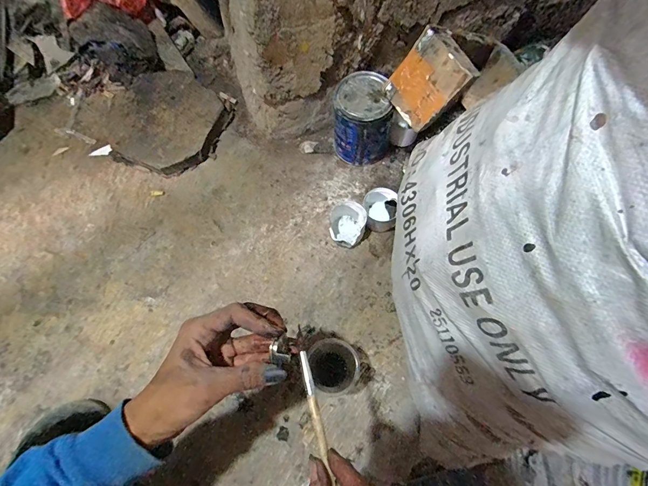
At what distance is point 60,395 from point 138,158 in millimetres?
430

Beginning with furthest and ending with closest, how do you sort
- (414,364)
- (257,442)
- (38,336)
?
(38,336) > (257,442) > (414,364)

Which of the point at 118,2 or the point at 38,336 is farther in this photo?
the point at 118,2

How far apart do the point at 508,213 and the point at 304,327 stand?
373mm

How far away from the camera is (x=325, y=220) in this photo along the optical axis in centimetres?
62.0

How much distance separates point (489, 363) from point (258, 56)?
0.537 metres

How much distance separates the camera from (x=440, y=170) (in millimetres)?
365

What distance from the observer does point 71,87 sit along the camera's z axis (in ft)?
2.387

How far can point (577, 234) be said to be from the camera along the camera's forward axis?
214 millimetres

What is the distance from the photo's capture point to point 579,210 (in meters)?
0.212

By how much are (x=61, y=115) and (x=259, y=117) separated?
428 mm

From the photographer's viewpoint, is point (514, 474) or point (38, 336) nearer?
point (514, 474)

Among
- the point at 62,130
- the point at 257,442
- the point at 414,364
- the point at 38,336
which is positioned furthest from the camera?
the point at 62,130

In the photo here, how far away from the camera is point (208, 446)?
0.479 meters

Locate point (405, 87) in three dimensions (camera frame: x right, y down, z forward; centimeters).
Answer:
(12.7, -24.2, 51.7)

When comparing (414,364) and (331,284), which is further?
(331,284)

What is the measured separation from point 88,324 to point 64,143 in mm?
393

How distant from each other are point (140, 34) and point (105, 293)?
1.896 feet

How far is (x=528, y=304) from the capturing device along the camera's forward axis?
0.252m

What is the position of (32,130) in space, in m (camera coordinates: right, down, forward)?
(-0.618, -0.239, 0.704)

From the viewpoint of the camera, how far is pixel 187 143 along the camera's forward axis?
0.644 meters

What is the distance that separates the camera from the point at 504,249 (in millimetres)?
264

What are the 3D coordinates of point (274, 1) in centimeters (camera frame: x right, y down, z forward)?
(-6.9, -33.6, 46.2)
